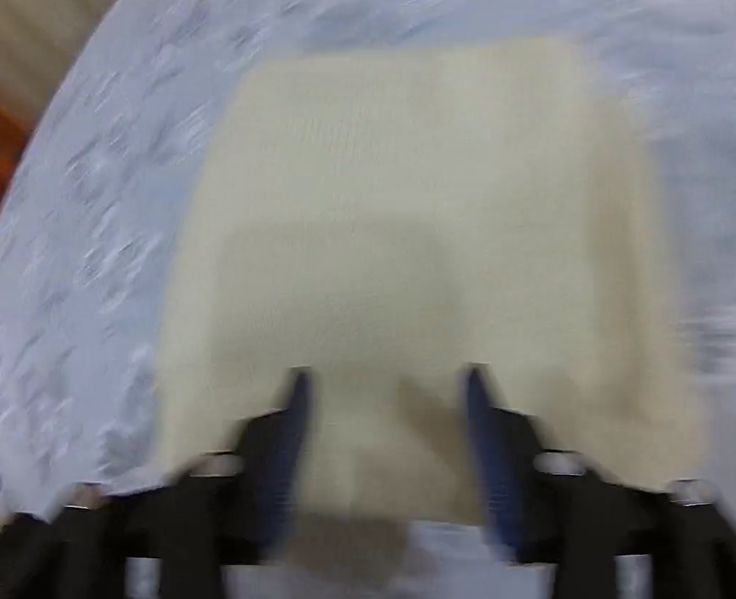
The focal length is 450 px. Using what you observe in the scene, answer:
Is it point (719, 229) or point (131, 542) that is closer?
point (131, 542)

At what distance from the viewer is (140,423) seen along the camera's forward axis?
0.911 feet

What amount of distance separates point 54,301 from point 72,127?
33.0cm

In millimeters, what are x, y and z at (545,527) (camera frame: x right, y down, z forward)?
(30, 40, 67)

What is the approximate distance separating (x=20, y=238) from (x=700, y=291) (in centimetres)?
70.2

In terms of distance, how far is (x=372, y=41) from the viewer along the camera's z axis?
1.110ft

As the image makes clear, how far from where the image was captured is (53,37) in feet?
3.799

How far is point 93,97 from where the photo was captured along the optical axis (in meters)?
0.550

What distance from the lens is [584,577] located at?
0.169 ft

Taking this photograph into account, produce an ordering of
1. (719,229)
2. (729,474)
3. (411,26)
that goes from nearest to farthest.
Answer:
(729,474) → (719,229) → (411,26)

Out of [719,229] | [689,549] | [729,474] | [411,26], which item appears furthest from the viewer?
[411,26]

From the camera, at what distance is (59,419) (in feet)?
1.035

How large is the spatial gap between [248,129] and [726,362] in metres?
0.289

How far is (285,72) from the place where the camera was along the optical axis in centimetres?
26.7

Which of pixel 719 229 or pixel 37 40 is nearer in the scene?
pixel 719 229

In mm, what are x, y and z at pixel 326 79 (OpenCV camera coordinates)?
(-27, -134, 250)

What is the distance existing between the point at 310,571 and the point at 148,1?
3.155 feet

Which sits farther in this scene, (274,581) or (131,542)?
(274,581)

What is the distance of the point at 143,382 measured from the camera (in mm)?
290

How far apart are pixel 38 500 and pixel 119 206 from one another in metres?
0.294

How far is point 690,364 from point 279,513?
0.191 m

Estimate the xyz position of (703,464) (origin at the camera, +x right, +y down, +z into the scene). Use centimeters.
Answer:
(14.9, 7.8, 15.0)

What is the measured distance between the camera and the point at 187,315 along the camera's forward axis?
205 mm
